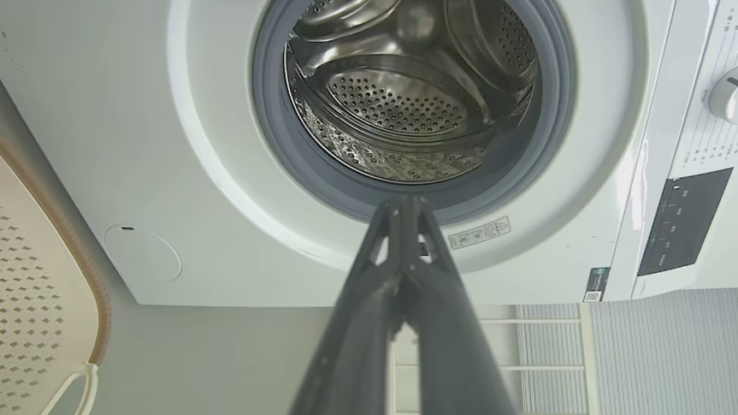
Operator: Roughly how much farther back than point (652, 112) is point (497, 229) (cm)? Digits only.
Robot: 13.5
Operator: Figure out whether point (612, 154) or point (727, 273) is nearer the camera.
Robot: point (612, 154)
Operator: Point (729, 20) and point (61, 131): which one is nearer to the camera?
Robot: point (729, 20)
Operator: Point (612, 73) — depth (cm)? Digits only.
Robot: 39.7
